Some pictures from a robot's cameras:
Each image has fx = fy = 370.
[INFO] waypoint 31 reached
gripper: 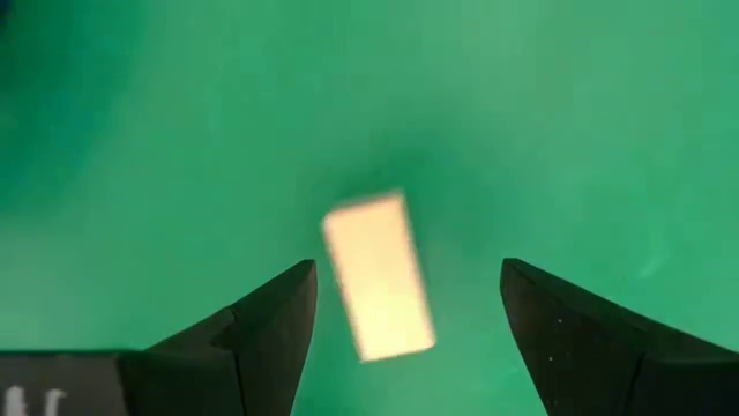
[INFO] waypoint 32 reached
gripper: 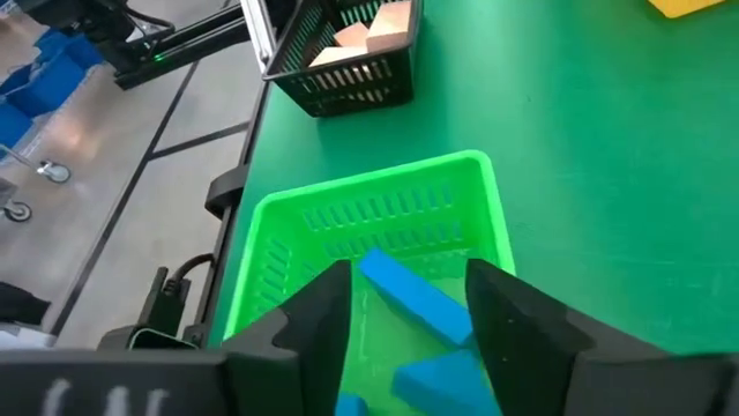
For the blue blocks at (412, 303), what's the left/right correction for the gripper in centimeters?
right 0.7 centimeters
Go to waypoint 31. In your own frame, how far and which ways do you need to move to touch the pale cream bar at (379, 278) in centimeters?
left 0.8 centimeters, down 1.9 centimeters and forward 3.0 centimeters
